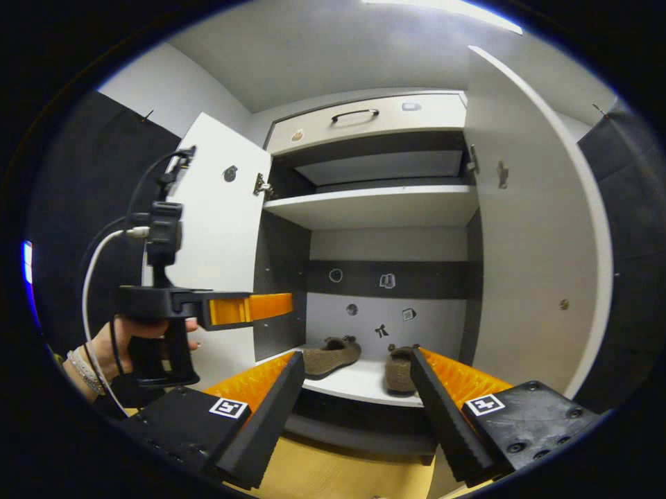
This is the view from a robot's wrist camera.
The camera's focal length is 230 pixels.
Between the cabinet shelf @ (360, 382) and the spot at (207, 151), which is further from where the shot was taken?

the cabinet shelf @ (360, 382)

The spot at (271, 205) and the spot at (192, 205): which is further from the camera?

the spot at (271, 205)

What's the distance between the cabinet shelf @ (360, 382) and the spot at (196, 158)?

629 millimeters

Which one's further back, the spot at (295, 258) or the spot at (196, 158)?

the spot at (295, 258)

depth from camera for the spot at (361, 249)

670 millimeters

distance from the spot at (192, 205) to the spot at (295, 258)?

377 millimeters

